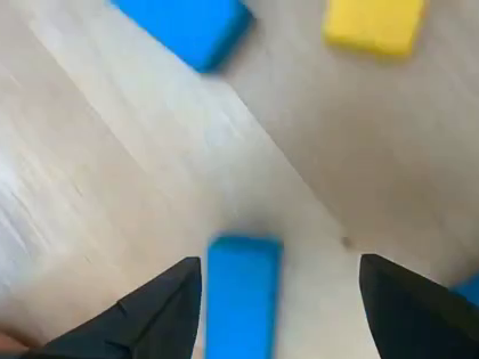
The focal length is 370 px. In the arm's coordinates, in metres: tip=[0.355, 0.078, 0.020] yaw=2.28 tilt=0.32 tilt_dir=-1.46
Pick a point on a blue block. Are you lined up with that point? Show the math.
Blue block: at (243, 258)
Where the gripper would land: (296, 251)
Offset right in the image: about -0.016 m
Offset up in the image: about 0.000 m
Image right, in the arm's axes = (cos(yaw), sin(yaw)) = (cos(2.28), sin(2.28)) = (-0.651, 0.759)
Image up, in the arm's axes = (-sin(yaw), cos(yaw)) = (-0.759, -0.651)
Move = offset right * image right + offset up * image up = -0.016 * (-0.651, 0.759) + 0.000 * (-0.759, -0.651) = (0.010, -0.012) m
Goal = tip + move = (0.355, 0.078) + (0.010, -0.012) = (0.365, 0.066) m
Distance to move = sqrt(0.010^2 + (-0.012)^2) = 0.016 m
Lined up (within 0.02 m)? 0.016 < 0.02, so yes
